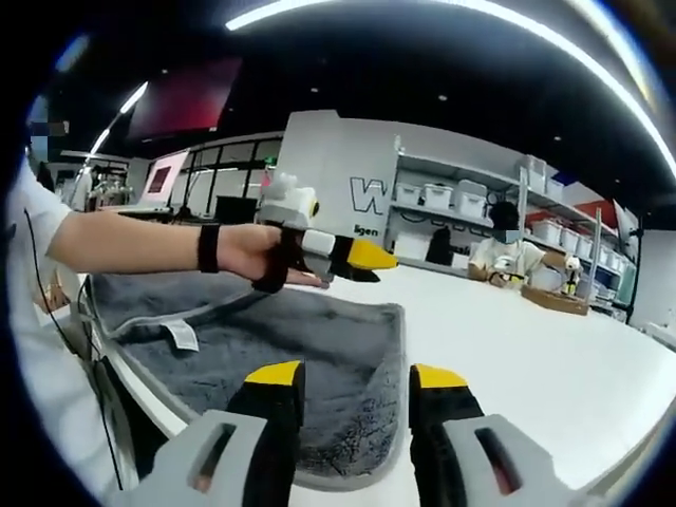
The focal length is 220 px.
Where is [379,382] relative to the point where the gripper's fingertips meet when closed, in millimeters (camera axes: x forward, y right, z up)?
(43, 14, -48)

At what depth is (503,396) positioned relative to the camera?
0.523ft

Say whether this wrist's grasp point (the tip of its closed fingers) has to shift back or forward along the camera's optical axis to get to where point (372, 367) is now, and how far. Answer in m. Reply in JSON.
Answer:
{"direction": "forward", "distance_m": 0.081}

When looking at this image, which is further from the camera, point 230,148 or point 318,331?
point 230,148

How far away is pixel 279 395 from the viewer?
0.074m

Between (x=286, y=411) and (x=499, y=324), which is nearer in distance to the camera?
(x=286, y=411)

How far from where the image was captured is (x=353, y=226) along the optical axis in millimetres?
2759

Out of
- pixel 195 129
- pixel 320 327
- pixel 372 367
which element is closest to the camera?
pixel 372 367

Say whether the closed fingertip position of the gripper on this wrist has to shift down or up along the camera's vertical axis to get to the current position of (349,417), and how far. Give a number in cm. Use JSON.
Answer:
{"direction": "down", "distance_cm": 5.5}

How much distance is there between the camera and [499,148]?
7.918 ft

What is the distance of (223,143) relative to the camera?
373.3cm

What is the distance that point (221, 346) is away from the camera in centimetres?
18.4

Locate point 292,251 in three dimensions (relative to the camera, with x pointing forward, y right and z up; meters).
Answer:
(0.257, -0.068, 0.013)

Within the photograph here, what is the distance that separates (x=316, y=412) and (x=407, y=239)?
90.98 inches

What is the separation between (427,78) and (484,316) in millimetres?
2576

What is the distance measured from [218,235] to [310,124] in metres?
3.158

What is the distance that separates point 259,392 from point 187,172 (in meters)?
5.917

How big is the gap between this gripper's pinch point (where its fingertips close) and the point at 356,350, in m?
0.120

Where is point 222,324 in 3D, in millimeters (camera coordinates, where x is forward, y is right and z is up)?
(226, -151, -73)

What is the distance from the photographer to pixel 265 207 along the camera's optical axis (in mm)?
264

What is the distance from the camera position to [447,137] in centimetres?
251.3

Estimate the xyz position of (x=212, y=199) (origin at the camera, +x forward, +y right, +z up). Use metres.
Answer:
(3.859, -2.840, 1.330)

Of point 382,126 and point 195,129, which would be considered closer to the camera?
point 195,129

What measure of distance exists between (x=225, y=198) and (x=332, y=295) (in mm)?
3944

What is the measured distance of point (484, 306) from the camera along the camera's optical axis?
1.760 feet

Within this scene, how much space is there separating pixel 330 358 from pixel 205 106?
0.892 meters

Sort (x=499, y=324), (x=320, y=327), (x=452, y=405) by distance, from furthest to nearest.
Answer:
1. (x=499, y=324)
2. (x=320, y=327)
3. (x=452, y=405)
